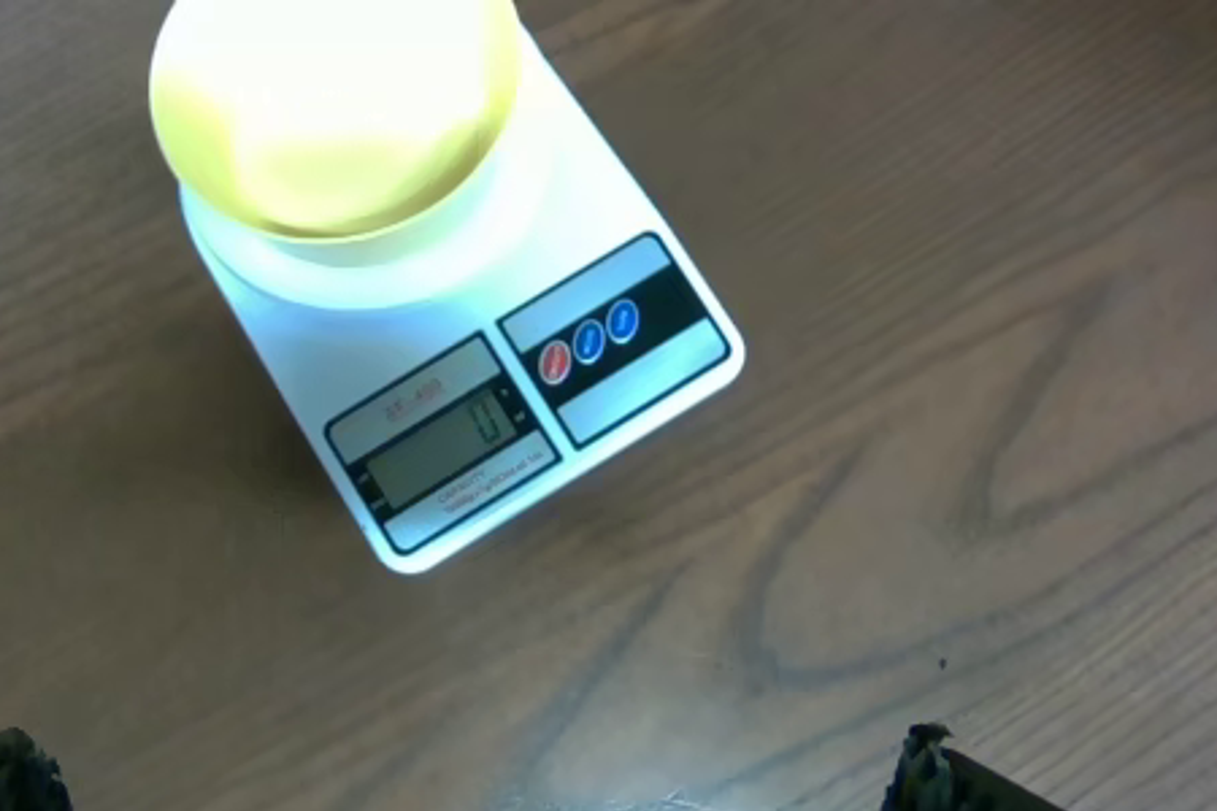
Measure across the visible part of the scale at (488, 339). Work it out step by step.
Physical span ≈ 15.1 cm
Edge pixels: (282, 391), (636, 183)
Apparent span = √((636 − 282)² + (391 − 183)²) = 411 px
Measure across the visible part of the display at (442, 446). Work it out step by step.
Physical span ≈ 5.2 cm
Edge pixels: (380, 485), (505, 409)
Apparent span = √((505 − 380)² + (485 − 409)²) = 146 px
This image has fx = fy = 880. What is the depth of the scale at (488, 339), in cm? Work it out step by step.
Depth = focal length × physical span / apparent span = 880 × 15.1 / 411 = 32.3 cm
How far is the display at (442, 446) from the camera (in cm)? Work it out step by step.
Depth = focal length × physical span / apparent span = 880 × 5.2 / 146 = 31.3 cm
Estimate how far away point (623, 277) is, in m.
0.318
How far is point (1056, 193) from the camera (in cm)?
33.5
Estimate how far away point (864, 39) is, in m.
0.354
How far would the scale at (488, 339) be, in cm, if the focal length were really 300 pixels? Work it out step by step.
Depth = focal length × physical span / apparent span = 300 × 15.1 / 411 = 11.0 cm
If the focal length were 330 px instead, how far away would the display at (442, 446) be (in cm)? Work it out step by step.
Depth = focal length × physical span / apparent span = 330 × 5.2 / 146 = 11.8 cm
